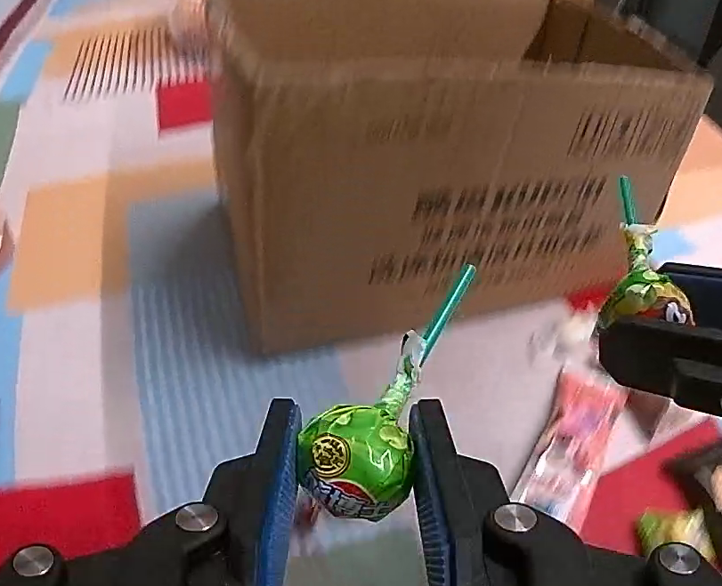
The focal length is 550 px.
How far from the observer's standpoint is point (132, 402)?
0.809 ft

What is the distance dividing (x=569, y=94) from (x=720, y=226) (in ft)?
1.013

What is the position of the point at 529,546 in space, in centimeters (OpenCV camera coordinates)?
(2.5, 3.8, 7.3)

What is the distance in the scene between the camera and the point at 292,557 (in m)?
0.204

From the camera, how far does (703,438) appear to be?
9.99 inches

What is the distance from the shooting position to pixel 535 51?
0.342 m

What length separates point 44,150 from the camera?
1.279 feet

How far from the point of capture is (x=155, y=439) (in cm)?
23.4

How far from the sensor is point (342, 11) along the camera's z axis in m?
0.286

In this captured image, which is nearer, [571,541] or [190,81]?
[571,541]

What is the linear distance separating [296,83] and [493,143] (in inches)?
3.34

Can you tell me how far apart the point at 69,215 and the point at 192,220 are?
91mm

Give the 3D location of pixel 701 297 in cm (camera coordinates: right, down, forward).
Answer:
(9.3, 0.2, 12.8)

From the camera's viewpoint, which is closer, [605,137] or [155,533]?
[155,533]

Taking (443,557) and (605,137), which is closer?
(443,557)

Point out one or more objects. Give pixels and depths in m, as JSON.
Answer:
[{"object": "colourful tablecloth", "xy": [68, 243], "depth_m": 0.319}, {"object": "open cardboard box", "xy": [450, 172], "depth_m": 0.212}, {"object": "green-wrapped lollipop", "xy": [359, 461], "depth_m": 0.105}]

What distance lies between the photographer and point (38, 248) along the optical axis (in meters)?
0.313

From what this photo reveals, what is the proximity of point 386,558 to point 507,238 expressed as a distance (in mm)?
155
